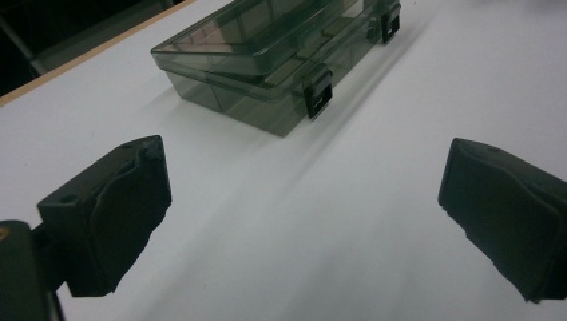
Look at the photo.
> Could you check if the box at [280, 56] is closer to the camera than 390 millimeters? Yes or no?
yes
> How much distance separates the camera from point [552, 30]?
237 millimeters
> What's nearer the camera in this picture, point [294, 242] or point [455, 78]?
point [294, 242]
